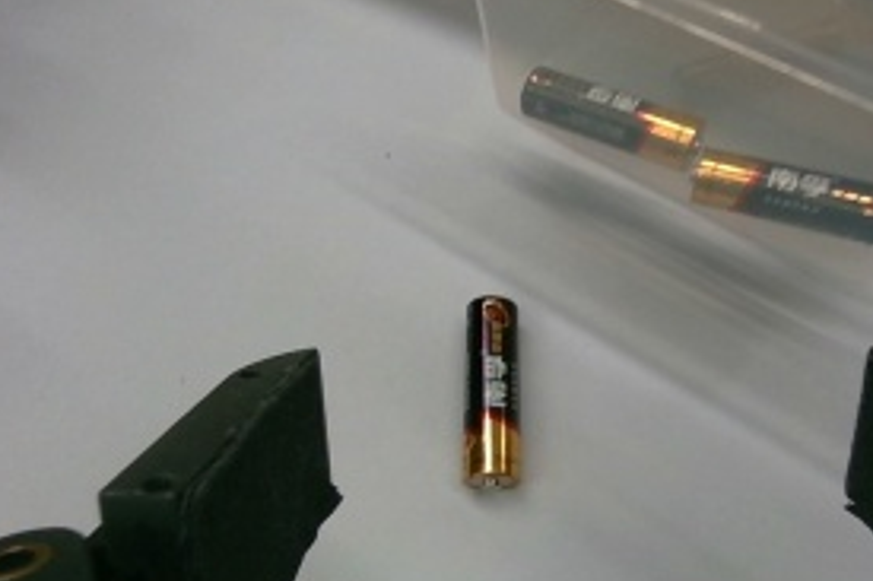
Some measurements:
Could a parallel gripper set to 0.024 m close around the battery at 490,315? yes
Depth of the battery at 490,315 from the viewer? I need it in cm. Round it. It's about 18 cm away.
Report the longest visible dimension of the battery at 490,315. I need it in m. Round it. It's about 0.05 m long.
